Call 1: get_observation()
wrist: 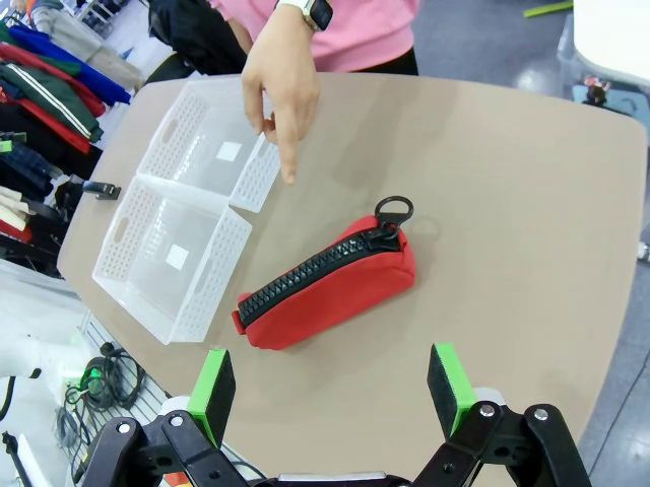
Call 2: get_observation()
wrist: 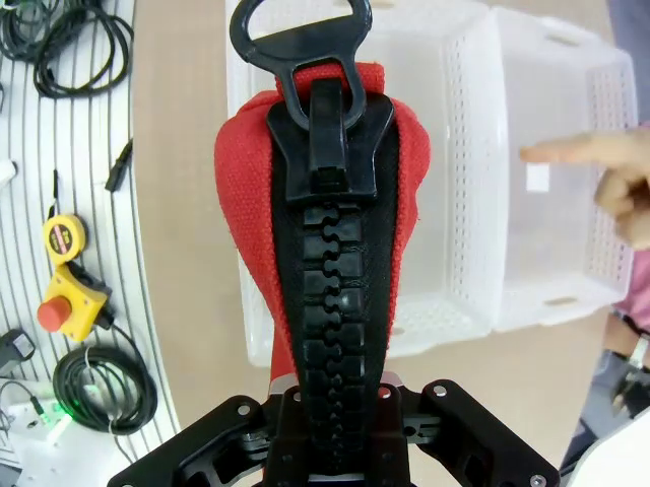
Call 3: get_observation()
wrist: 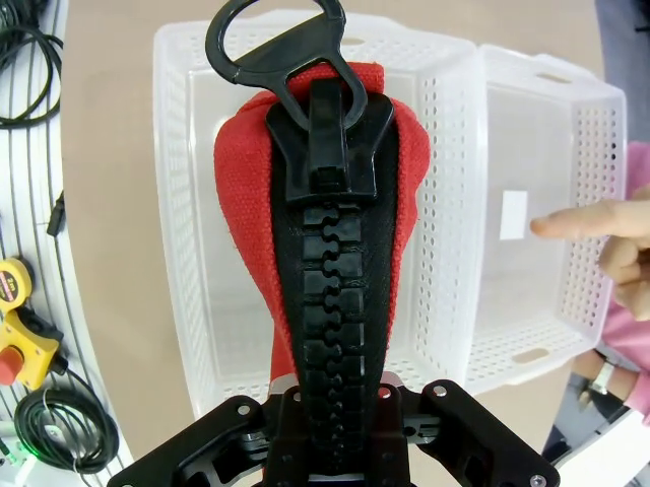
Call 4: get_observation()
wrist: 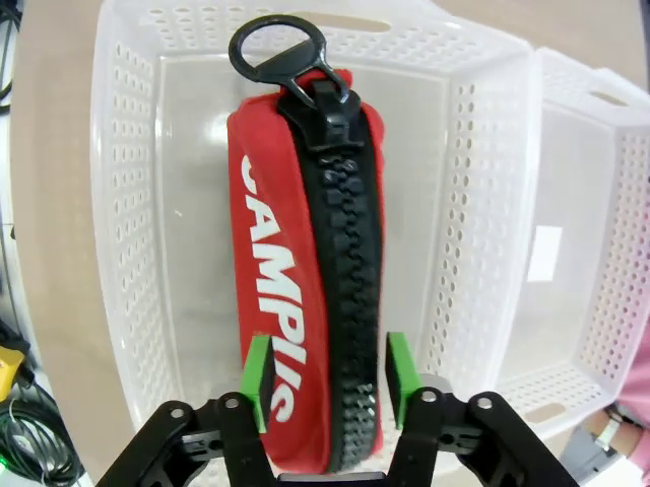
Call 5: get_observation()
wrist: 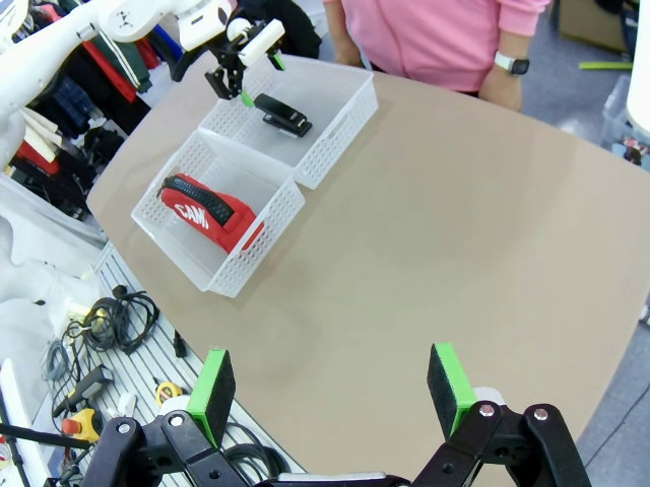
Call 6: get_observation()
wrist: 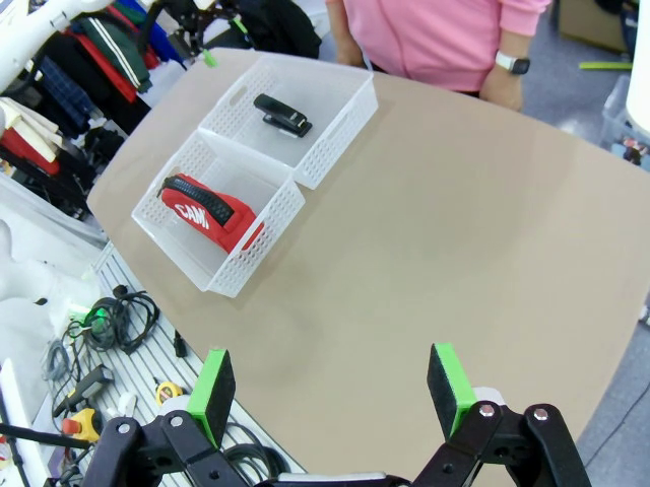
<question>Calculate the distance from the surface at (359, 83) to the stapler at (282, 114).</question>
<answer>around 14.7 centimetres</answer>
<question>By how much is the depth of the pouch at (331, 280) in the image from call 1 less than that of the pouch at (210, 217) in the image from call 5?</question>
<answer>17.6 centimetres</answer>
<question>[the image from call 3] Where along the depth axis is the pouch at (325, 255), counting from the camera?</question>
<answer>around 7.4 centimetres</answer>
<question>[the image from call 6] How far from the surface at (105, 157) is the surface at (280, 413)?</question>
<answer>around 353.1 centimetres</answer>
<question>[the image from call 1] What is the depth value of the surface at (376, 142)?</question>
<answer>around 49.8 centimetres</answer>
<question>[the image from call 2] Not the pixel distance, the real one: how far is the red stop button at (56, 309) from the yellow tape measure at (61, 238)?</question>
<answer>around 9.3 centimetres</answer>
